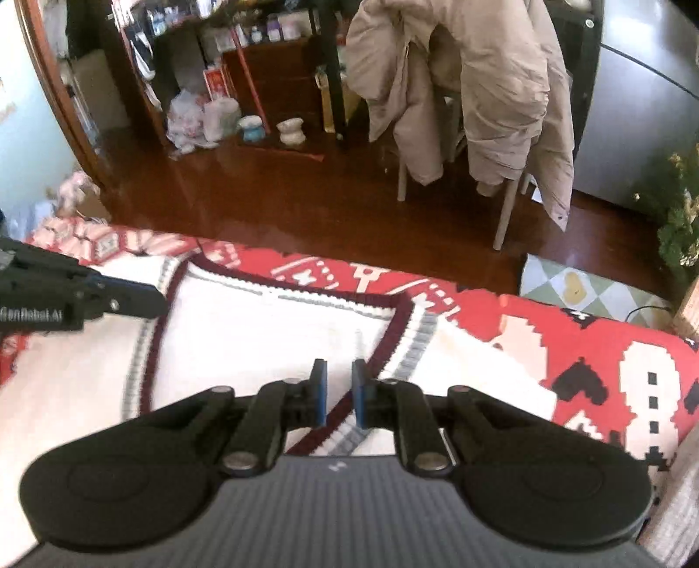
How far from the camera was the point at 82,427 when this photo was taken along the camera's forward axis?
0.156 metres

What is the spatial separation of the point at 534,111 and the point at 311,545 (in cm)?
65.1

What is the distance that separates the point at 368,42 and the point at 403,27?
90 millimetres

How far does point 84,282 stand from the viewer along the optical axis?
0.152 meters

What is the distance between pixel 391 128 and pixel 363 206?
1.115 ft

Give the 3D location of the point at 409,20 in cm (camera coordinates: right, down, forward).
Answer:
(15.2, -55.7, 49.1)

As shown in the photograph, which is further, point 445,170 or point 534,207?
point 445,170

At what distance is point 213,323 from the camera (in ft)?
0.661

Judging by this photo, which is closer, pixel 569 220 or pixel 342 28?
pixel 569 220

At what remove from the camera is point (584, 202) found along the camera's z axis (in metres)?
0.962

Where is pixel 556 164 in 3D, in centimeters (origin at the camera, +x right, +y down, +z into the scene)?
(49.5, -27.8, 56.9)

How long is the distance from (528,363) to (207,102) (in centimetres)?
198.3

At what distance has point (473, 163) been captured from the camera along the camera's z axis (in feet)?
2.253

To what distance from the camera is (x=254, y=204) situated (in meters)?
1.181

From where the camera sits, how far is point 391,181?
3.745 ft

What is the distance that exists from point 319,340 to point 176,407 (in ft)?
0.386

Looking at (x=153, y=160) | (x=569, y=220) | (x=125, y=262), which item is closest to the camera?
(x=125, y=262)

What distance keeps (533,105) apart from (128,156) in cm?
236.2

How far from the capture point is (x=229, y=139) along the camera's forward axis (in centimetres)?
156.8

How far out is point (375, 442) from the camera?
0.477ft

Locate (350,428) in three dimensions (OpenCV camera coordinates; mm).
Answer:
(7, 70, 151)

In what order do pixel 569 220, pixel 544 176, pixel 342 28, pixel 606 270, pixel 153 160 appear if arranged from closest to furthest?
pixel 544 176
pixel 606 270
pixel 569 220
pixel 342 28
pixel 153 160

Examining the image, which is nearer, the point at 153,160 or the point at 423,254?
the point at 423,254
